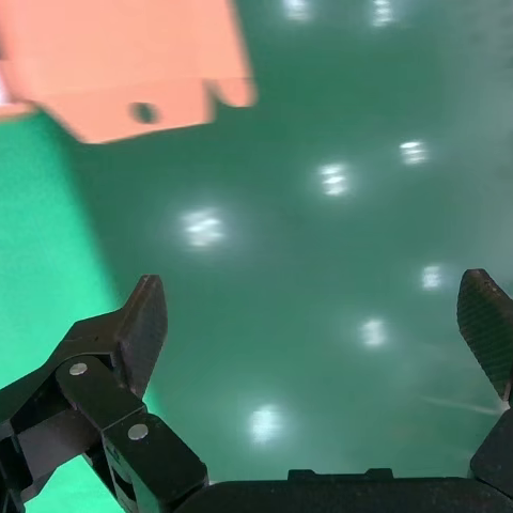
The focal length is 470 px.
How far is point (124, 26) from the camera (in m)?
0.438
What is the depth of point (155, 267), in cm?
43.8
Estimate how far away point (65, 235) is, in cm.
39.6
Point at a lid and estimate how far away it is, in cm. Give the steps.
Position in the image: (115, 64)
Opposite edges: (0, 71), (248, 71)
Size in pixels = 248 − 0 = 248 px
Physical size ≈ 24.6 cm
Distance = focal length × physical size ÷ size in pixels = 470 × 24.6 ÷ 248 = 46.6 cm
